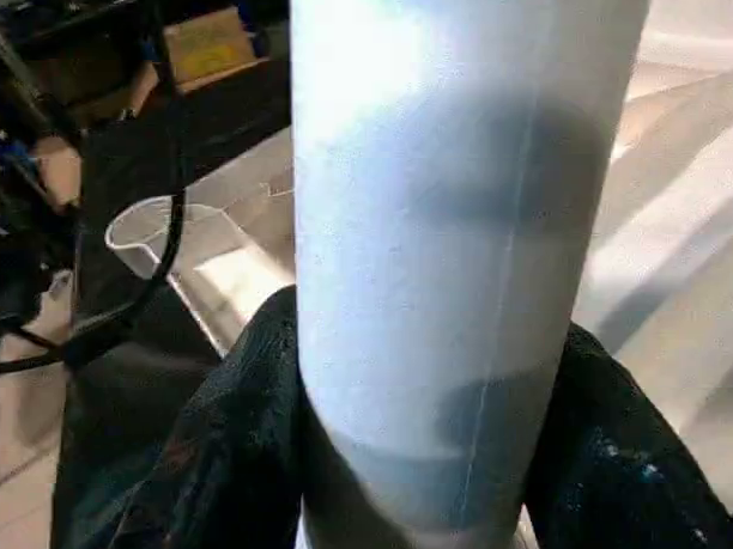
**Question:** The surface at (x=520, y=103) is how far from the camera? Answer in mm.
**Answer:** Close to 48 mm.

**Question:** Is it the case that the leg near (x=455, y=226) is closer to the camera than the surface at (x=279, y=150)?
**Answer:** Yes.

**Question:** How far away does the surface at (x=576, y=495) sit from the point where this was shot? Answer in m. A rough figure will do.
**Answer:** 0.07 m, roughly.

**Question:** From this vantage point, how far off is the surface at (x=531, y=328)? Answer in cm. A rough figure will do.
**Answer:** Looks like 6 cm.

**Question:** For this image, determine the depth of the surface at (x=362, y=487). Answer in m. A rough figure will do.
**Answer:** Around 0.07 m.

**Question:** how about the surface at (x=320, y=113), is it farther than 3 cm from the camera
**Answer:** Yes.

